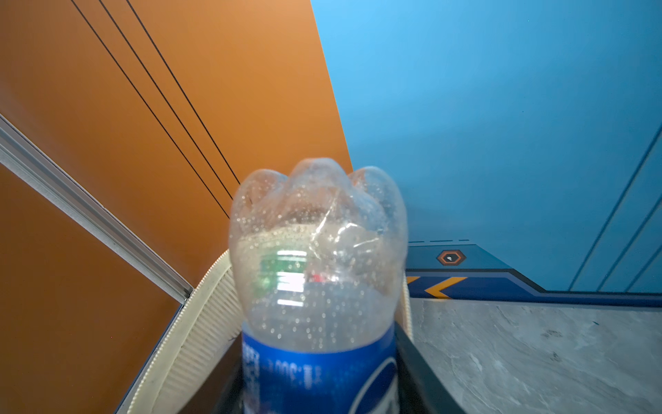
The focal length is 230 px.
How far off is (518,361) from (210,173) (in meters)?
0.59

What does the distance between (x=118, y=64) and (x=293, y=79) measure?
0.25m

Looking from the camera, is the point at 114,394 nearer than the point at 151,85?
No

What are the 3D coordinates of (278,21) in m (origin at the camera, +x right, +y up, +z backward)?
(-0.047, 0.176, -0.245)

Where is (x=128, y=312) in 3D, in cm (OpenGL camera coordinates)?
(-50.3, -27.0, -60.0)

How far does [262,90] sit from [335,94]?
0.308ft

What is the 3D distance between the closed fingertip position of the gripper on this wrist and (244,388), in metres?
0.03

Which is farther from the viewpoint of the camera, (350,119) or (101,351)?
(101,351)

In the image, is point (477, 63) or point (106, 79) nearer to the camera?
point (477, 63)

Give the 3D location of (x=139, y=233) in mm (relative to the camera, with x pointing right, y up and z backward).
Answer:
(-468, -79, -595)

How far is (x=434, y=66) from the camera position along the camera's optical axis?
24.2 centimetres

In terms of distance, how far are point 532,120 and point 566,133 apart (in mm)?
40

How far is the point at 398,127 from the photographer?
0.949ft

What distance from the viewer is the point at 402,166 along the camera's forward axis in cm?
32.3

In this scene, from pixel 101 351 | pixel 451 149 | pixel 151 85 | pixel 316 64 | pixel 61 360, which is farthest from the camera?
pixel 101 351

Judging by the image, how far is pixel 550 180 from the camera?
0.966ft

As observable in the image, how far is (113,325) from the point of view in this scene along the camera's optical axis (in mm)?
569

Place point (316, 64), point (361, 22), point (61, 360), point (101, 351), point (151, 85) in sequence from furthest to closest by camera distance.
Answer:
point (101, 351)
point (61, 360)
point (151, 85)
point (316, 64)
point (361, 22)

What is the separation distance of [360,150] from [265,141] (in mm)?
139

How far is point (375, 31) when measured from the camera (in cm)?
23.3

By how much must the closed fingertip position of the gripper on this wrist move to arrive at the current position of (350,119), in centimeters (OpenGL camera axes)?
(3.6, 14.6, -20.1)

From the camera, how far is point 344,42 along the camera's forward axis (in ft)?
0.80

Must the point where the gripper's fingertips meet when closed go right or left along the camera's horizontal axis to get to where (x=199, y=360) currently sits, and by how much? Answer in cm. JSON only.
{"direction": "left", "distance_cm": 14.3}

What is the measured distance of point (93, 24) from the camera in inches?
11.22

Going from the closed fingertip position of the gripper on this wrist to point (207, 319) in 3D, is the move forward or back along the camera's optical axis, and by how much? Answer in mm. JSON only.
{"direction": "forward", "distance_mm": 191}

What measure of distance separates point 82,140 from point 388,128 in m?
0.53

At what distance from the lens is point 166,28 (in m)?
0.27
